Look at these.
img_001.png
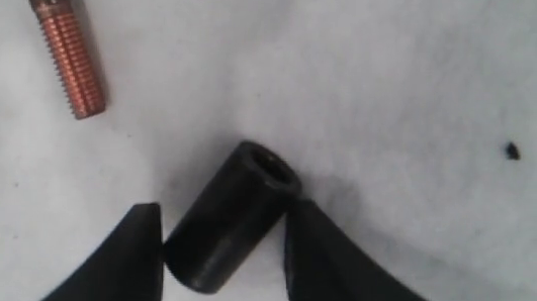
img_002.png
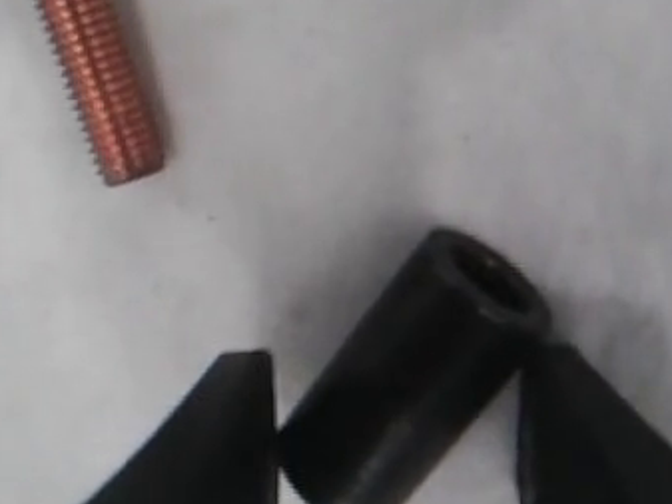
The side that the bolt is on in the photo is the left.
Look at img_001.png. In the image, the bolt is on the left.
